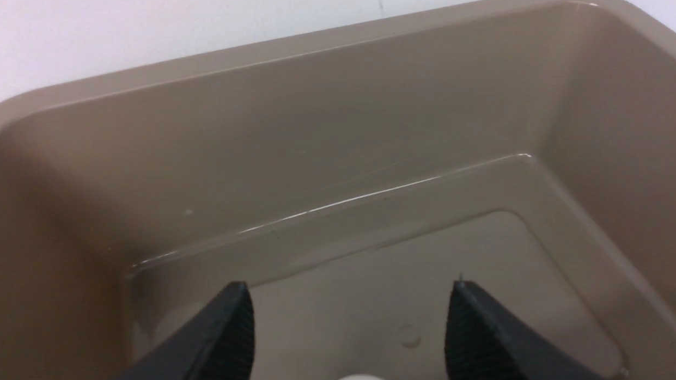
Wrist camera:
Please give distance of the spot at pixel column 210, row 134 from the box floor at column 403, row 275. 0.119 meters
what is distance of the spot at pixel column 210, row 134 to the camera 0.223 meters
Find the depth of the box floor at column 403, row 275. 0.253 meters
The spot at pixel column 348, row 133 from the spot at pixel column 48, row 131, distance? 0.132 meters
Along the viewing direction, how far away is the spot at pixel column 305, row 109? 0.232 meters
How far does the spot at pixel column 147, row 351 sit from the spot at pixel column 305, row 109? 0.132 meters
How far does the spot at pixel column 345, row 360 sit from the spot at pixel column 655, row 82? 0.194 meters
